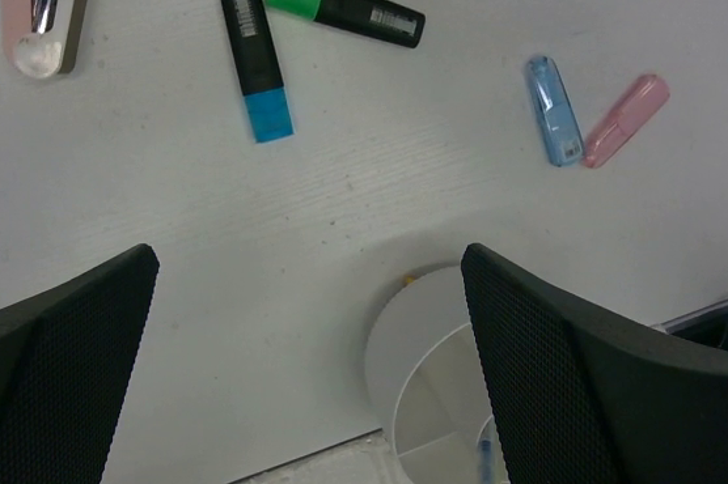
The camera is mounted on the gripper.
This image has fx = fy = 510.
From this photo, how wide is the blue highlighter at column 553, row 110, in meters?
0.026 meters.
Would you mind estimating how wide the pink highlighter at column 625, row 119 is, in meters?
0.026 meters.
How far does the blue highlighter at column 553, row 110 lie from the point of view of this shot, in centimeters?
37.4 centimeters.
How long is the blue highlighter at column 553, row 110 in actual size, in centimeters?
8.7 centimeters.
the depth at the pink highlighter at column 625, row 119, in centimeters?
38.9 centimeters.
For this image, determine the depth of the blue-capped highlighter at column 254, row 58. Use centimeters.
32.0 centimeters.
